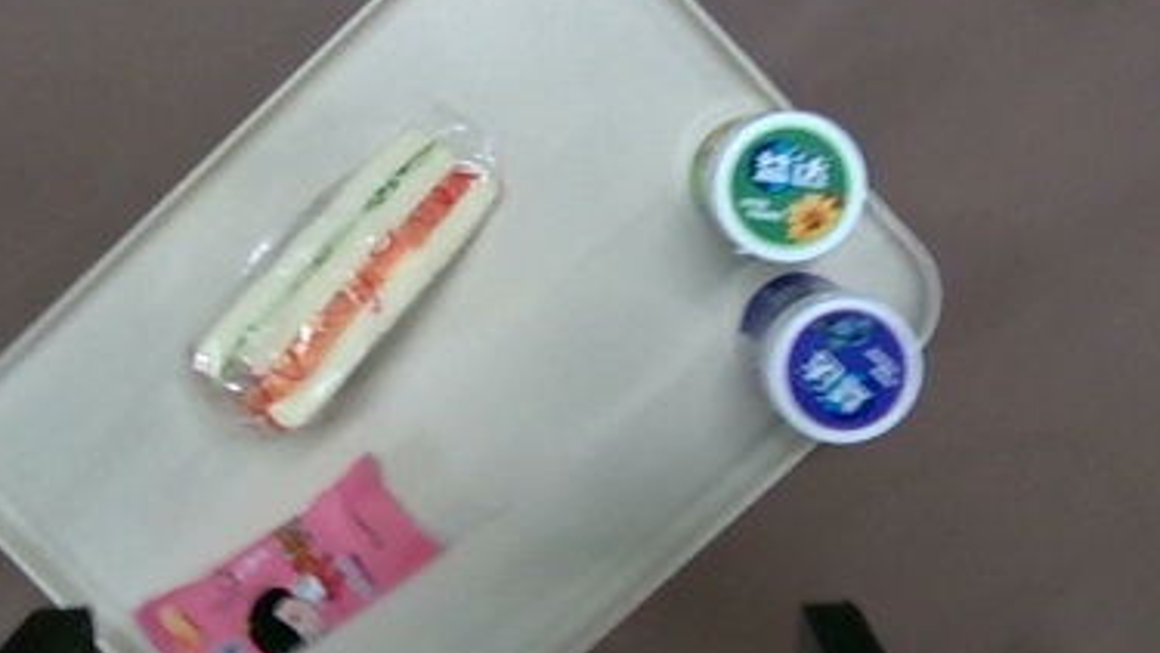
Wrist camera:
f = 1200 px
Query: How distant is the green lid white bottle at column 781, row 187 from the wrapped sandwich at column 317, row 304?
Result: about 17.6cm
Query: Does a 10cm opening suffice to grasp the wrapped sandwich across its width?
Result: yep
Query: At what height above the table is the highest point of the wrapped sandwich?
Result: about 9.0cm
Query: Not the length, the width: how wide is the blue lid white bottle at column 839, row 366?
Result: about 5.2cm
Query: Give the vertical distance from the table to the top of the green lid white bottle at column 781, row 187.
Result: about 8.3cm
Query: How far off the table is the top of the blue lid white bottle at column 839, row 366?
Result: about 8.6cm
